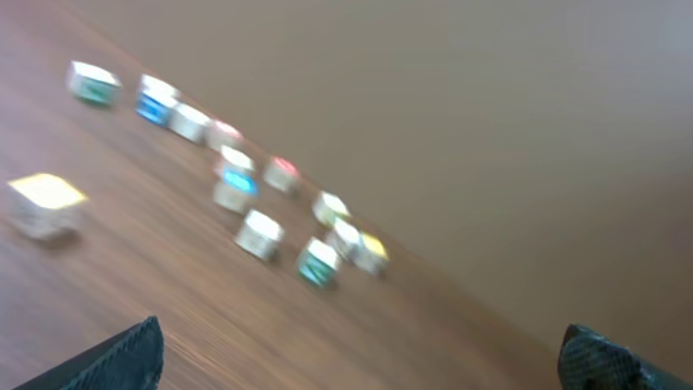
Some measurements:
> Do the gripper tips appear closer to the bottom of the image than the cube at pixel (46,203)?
yes
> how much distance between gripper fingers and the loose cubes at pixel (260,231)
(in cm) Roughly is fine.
33 centimeters
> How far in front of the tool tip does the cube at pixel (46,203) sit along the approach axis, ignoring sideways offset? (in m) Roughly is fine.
0.18 meters
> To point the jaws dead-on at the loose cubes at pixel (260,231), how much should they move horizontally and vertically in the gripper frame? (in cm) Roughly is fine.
left by 10 centimeters / down by 14 centimeters
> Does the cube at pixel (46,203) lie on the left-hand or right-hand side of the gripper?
left
